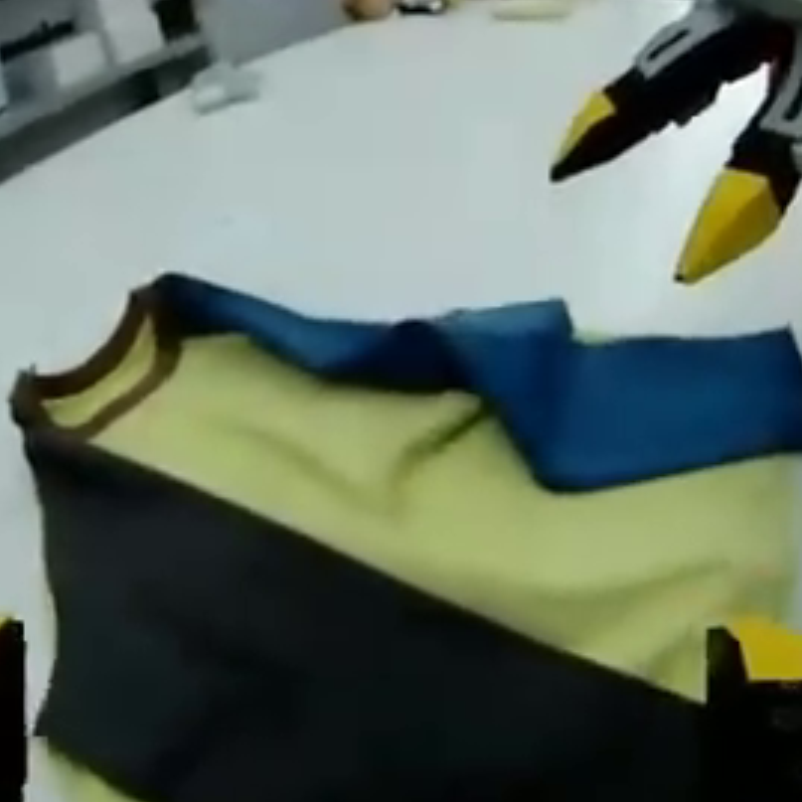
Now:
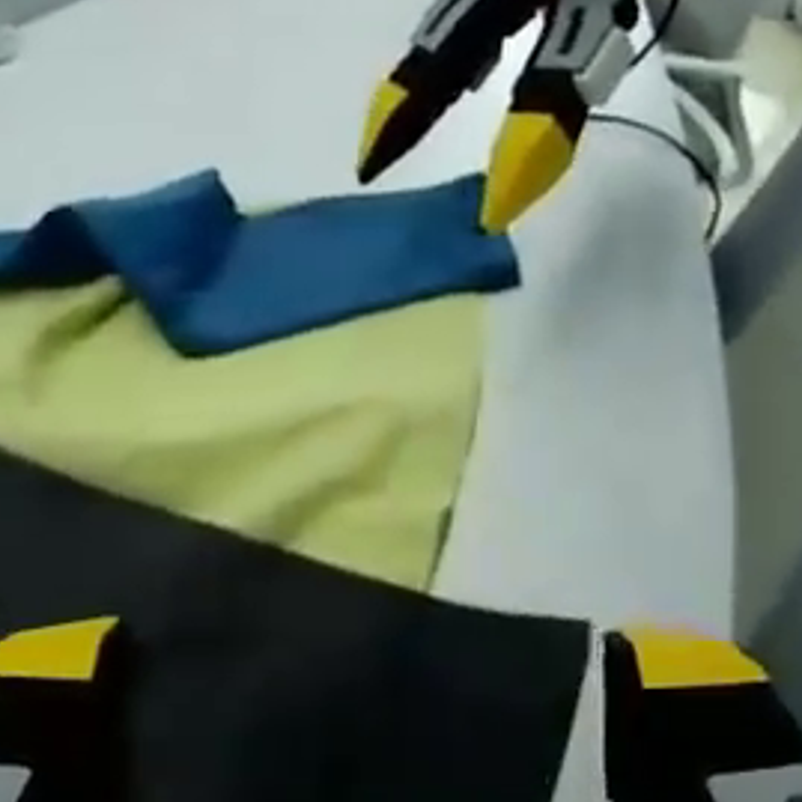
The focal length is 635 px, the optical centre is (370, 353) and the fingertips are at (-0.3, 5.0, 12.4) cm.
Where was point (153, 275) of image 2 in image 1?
[516, 404]
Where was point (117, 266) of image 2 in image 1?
[480, 389]
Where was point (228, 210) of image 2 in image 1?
[568, 336]
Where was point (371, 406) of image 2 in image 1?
[722, 565]
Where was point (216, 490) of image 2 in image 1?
[599, 634]
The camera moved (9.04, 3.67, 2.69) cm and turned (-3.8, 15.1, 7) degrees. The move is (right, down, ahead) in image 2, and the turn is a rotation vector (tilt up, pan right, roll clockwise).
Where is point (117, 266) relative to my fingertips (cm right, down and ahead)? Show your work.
Same point in image 1: (480, 389)
Lens distortion: too large to triangulate
Depth by eye ≈ 26.9 cm
Right of the camera ≈ -11.4 cm
Down from the camera ≈ -3.9 cm
From the fingertips = (right, down, depth) − fingertips = (-11.4, -3.9, 26.9) − (-0.3, 5.0, 12.4) = (-11.1, -8.9, 14.5) cm
Would closing now pinch that exact spot? no
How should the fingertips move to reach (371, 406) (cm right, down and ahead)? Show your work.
Same point in image 1: (722, 565)
Lens distortion: too large to triangulate
Depth by eye ≈ 23.1 cm
Right of the camera = (x − centre x) × depth / focal length = (371 − 370) × 23.1 / 635 = 0.0 cm
Down from the camera = (y − centre y) × depth / focal length = (406 − 353) × 23.1 / 635 = 1.9 cm
From the fingertips = (right, down, depth) − fingertips = (0.0, 1.9, 23.1) − (-0.3, 5.0, 12.4) = (0.3, -3.1, 10.7) cm
Would closing now pinch that exact spot? no
